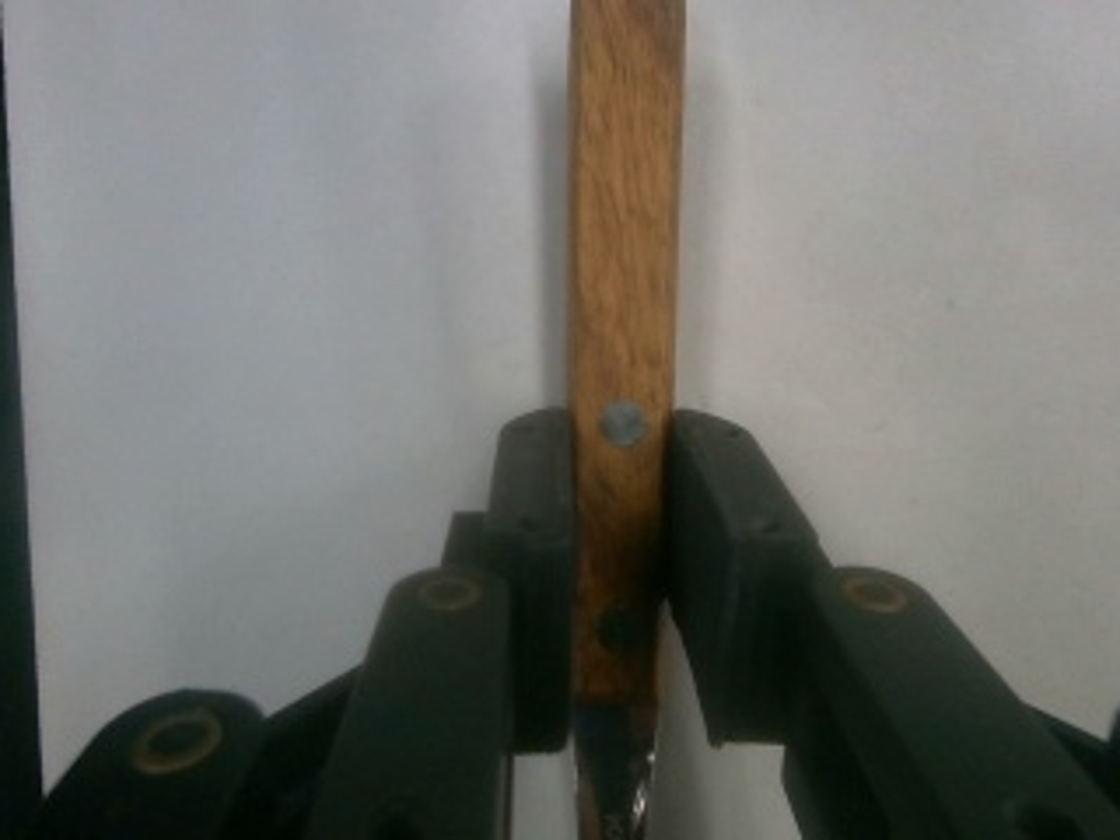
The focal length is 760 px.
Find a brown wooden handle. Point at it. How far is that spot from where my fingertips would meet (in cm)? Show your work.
Where the fingertips would meet: pixel (612, 465), depth ≈ 11.2 cm
Brown wooden handle: pixel (624, 211), depth ≈ 8.2 cm
Forward = object depth - fingertip depth = 8.2 - 11.2 = -3.0 cm
Right of the fingertips ≈ -0.1 cm
Down from the fingertips ≈ -2.9 cm
Distance = sqrt(forward^2 + right^2 + down^2) = sqrt((-3.0)^2 + (-0.1)^2 + (-2.9)^2) = 4.2 cm
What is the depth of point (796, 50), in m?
0.123
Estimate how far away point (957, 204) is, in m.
0.119
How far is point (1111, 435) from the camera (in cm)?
11.4
